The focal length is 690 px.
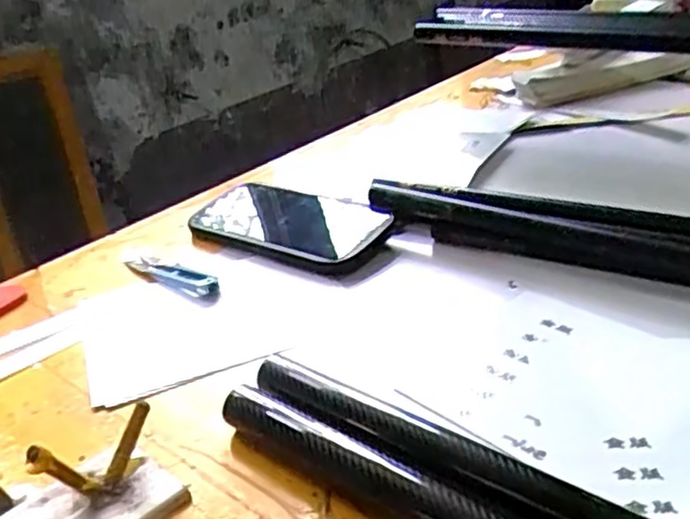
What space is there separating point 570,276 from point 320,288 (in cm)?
16.6

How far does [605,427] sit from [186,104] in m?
1.555

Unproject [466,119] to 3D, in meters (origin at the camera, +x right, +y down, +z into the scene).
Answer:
(0.133, -0.154, 0.762)

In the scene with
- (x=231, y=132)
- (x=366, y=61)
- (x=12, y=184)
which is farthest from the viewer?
(x=366, y=61)

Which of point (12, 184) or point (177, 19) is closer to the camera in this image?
point (12, 184)

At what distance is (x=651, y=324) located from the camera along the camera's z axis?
395 mm

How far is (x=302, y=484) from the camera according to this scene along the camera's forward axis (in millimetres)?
316

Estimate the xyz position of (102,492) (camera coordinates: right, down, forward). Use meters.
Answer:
(-0.109, 0.105, 0.311)

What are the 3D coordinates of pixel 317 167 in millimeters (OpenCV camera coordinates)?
(-29, -96, 726)

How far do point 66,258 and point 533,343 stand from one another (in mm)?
361

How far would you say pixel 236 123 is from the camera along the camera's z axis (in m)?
1.817

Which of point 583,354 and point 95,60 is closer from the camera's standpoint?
point 583,354

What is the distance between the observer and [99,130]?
1599 millimetres

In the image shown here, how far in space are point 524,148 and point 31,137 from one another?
3.573ft

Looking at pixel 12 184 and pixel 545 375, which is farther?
pixel 12 184

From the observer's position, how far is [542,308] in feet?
1.388

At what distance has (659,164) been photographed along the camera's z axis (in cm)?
62.7

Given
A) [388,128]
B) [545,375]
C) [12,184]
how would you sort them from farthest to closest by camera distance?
[12,184], [388,128], [545,375]

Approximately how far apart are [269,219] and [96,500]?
0.280 m

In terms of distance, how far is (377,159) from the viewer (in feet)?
2.463

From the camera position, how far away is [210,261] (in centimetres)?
52.4

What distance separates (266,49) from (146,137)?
0.404 meters

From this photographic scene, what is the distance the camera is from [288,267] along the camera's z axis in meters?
0.490
